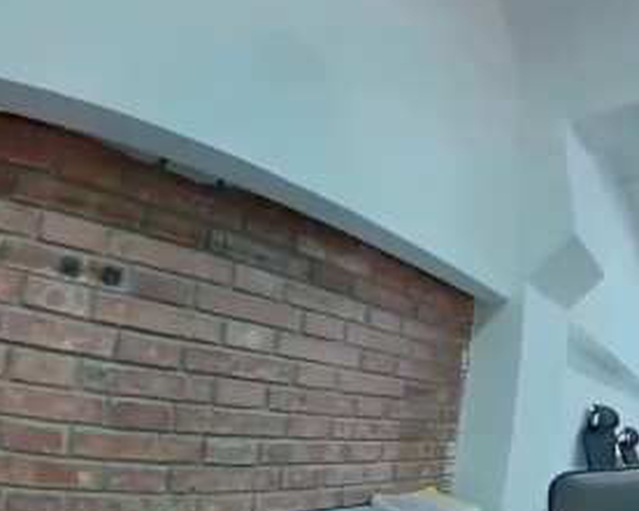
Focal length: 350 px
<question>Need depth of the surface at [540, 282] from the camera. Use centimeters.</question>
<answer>104.5 cm or so.</answer>
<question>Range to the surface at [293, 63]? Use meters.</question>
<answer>Approximately 0.714 m.</answer>
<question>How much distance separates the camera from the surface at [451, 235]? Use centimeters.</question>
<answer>Estimated at 89.7 cm.</answer>
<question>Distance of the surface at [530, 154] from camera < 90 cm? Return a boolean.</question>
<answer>False</answer>
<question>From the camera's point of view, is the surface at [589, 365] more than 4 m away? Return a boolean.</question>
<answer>False</answer>
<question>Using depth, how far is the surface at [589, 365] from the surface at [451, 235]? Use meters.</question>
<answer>That's roughly 1.838 m.</answer>
